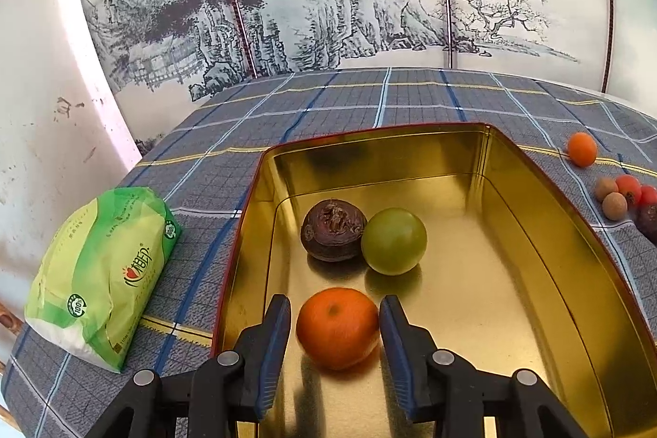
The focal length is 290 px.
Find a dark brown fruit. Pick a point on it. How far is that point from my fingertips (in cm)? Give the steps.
Where the fingertips would meet: at (333, 304), depth ≈ 13.1 cm
Dark brown fruit: at (332, 228), depth ≈ 16.6 cm
Ahead = object depth − fingertip depth = 16.6 − 13.1 = 3.5 cm
Right of the fingertips ≈ -0.1 cm
Down from the fingertips ≈ -3.5 cm
Distance = √(ahead² + right² + down²) = √(3.5² + (-0.1)² + (-3.5)²) = 5.0 cm
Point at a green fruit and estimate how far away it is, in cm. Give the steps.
Pixel: (395, 237)
Opposite edges: (377, 271), (410, 212)
Span in the image = √((410 − 377)² + (271 − 212)²) = 68 px
Actual span ≈ 3.6 cm
Distance from the camera = focal length × actual span / span in the image = 290 × 3.6 / 68 = 15.4 cm
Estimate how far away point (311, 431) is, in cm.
10.9
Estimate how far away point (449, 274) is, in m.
0.16
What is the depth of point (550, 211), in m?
0.14
